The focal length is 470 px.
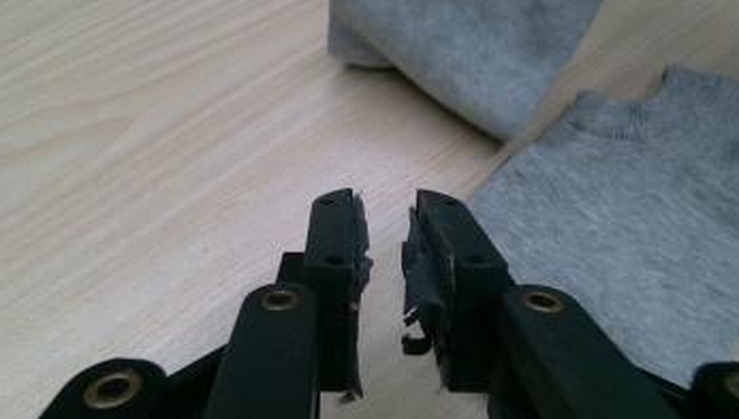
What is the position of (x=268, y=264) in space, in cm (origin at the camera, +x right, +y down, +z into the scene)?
(-3.2, 1.7, 14.4)

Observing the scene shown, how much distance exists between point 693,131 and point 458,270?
137mm

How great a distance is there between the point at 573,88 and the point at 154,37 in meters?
0.18

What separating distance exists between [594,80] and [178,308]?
176mm

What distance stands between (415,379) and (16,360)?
113 millimetres

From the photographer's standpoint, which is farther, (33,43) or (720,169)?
(33,43)

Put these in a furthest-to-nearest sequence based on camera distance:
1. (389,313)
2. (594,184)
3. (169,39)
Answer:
(169,39) → (594,184) → (389,313)

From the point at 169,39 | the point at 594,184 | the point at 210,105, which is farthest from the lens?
the point at 169,39

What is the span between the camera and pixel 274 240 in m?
0.15

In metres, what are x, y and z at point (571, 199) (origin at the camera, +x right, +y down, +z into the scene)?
(0.066, -0.003, 0.154)

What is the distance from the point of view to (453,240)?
83 mm

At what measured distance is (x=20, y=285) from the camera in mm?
138

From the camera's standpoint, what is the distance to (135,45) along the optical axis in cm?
19.7

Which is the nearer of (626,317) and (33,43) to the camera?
(626,317)

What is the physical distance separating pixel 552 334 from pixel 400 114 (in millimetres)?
126

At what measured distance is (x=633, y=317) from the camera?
0.450 feet

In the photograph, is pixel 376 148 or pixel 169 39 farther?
pixel 169 39

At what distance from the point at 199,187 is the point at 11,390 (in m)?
0.08

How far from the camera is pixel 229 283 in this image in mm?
140

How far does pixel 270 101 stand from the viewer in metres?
0.18

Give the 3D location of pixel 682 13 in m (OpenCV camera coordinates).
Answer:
(0.139, -0.087, 0.212)

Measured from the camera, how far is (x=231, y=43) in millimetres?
198

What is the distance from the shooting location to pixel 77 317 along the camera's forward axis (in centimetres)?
13.3
